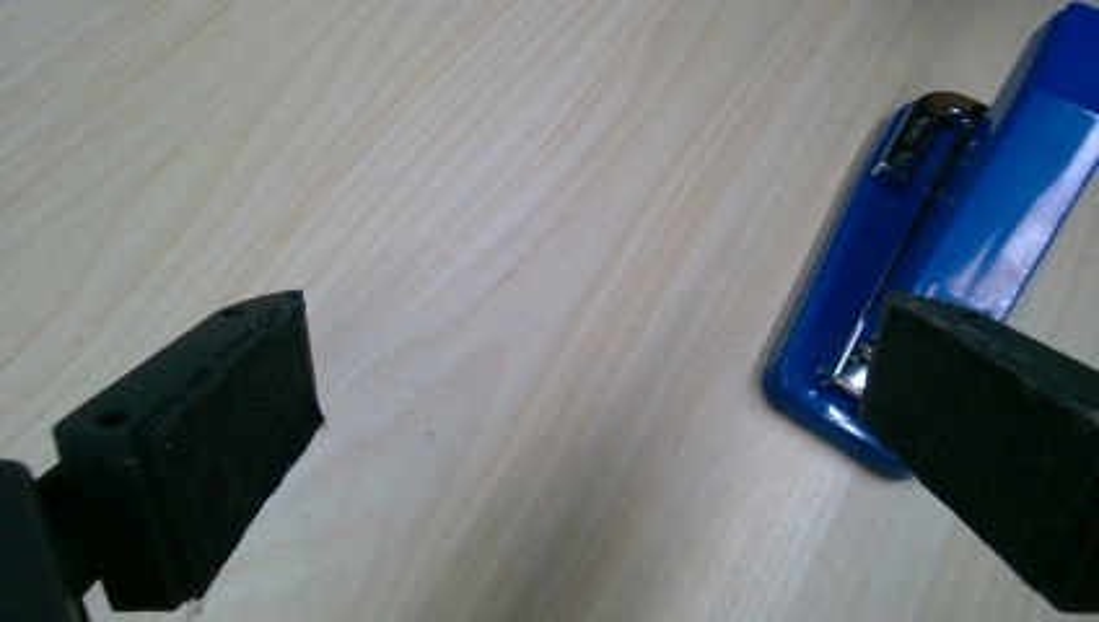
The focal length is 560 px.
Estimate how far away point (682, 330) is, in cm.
17.4
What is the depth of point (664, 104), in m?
0.210
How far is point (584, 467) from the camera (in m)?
0.157
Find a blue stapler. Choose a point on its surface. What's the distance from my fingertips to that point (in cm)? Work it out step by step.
Where the fingertips would meet: at (600, 321), depth ≈ 11.2 cm
Blue stapler: at (978, 169), depth ≈ 15.9 cm
Forward = object depth - fingertip depth = 15.9 - 11.2 = 4.7 cm
Right of the fingertips ≈ 11.2 cm
Down from the fingertips ≈ -4.2 cm
Total distance = √(forward² + right² + down²) = √(4.7² + 11.2² + (-4.2)²) = 12.9 cm
